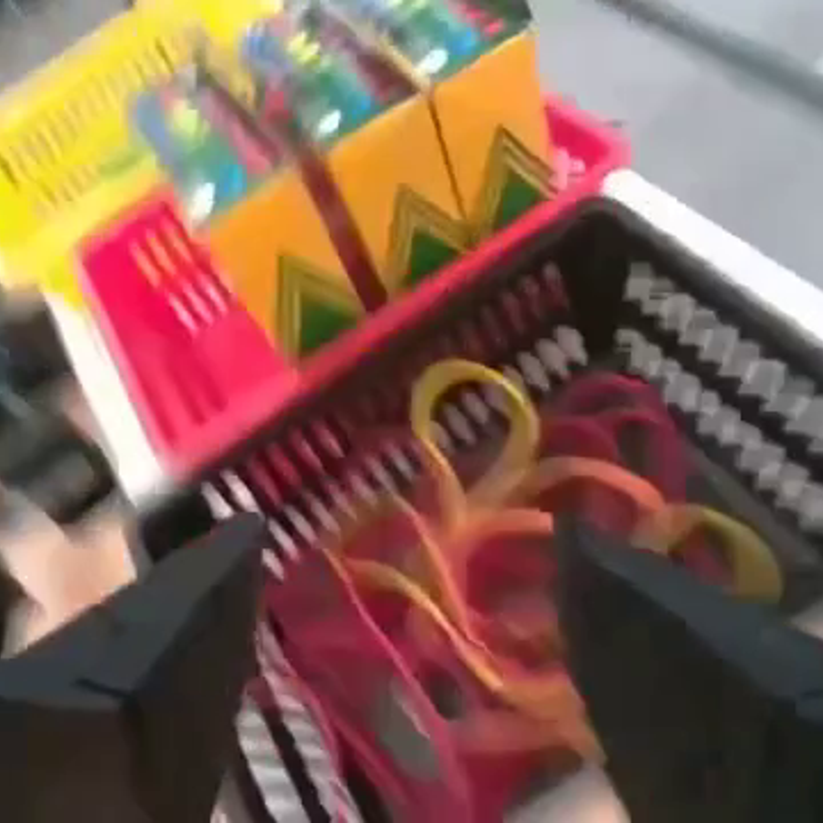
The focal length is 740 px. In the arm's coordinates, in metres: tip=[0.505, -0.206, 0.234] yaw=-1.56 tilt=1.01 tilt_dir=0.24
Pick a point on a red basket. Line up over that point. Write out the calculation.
Red basket: pixel (206, 373)
Where the gripper would land: (514, 684)
Offset right in the image ~ -0.098 m
Offset up in the image ~ 0.121 m
Image right, in the arm's axes = (cos(yaw), sin(yaw)) = (cos(-1.56), sin(-1.56)) = (0.011, -1.000)
Image up, in the arm's axes = (-sin(yaw), cos(yaw)) = (1.000, 0.011)
Move = offset right * image right + offset up * image up = -0.098 * (0.011, -1.000) + 0.121 * (1.000, 0.011) = (0.120, 0.099) m
Target = tip + move = (0.505, -0.206) + (0.120, 0.099) = (0.625, -0.107) m
Distance to move = sqrt(0.120**2 + 0.099**2) = 0.156 m
Lined up already (within 0.02 m)? 0.156 >= 0.02, so no
